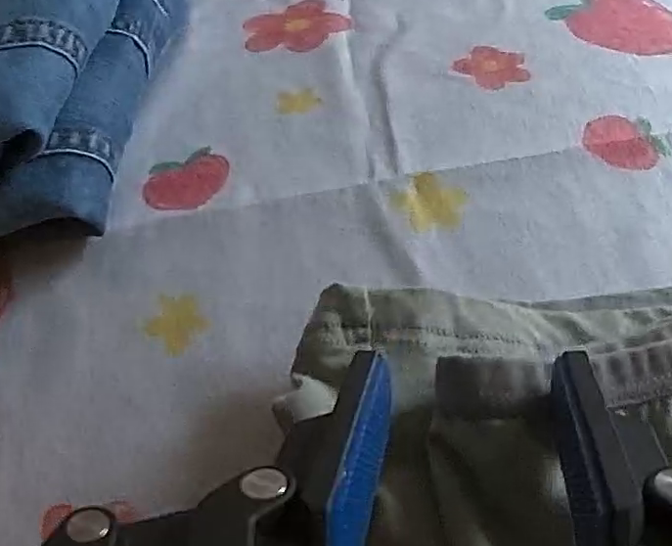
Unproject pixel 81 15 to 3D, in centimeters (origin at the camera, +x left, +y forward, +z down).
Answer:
(9.2, 18.1, -8.4)

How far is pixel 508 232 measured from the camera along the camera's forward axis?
0.621 ft

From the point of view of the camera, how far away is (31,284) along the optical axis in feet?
0.639

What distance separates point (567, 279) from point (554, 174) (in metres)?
0.048

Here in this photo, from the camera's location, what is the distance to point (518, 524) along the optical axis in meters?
0.119

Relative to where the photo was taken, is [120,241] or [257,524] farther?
[120,241]

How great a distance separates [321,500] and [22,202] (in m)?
0.149

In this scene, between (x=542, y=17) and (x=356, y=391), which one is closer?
(x=356, y=391)

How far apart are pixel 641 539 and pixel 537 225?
0.138 m

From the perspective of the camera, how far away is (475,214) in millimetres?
195

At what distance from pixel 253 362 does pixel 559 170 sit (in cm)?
12.7

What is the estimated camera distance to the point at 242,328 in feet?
0.580

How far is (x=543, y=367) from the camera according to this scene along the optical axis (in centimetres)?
12.7

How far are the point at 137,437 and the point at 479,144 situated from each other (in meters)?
0.157

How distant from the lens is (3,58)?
0.506ft

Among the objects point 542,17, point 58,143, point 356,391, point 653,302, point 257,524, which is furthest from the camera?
point 542,17

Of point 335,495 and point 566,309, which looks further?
point 566,309

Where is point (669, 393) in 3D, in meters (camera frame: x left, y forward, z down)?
(-0.079, 0.128, 0.031)

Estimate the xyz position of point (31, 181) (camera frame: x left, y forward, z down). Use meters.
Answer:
(0.101, 0.177, -0.026)

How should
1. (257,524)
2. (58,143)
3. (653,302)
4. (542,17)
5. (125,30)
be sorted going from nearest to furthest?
(257,524), (653,302), (58,143), (125,30), (542,17)

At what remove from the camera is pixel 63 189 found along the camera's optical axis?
0.592 ft

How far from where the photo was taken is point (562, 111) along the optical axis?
227 millimetres

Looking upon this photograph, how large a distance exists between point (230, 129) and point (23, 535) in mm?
167
